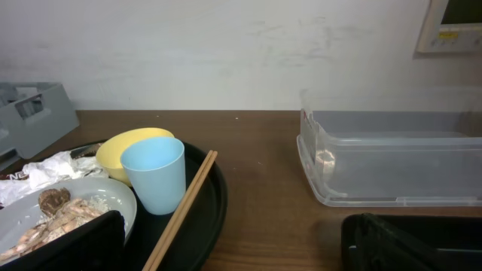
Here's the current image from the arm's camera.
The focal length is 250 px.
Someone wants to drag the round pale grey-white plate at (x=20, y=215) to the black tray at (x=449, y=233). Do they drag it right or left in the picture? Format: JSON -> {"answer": "right"}
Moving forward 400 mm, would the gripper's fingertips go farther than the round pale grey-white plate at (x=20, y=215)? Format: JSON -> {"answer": true}
